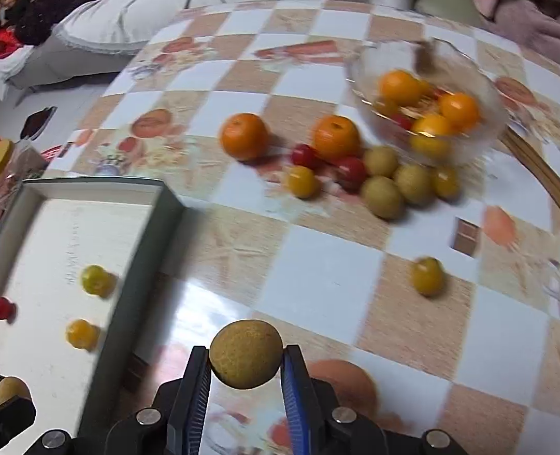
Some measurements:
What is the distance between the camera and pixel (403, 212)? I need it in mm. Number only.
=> 209
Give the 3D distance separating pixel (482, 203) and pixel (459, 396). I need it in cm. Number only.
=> 13.4
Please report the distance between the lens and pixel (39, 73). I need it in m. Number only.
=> 1.431
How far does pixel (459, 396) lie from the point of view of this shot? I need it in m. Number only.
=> 0.146
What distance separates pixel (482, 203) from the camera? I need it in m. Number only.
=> 0.202
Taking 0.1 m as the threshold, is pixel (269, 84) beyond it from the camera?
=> Yep.
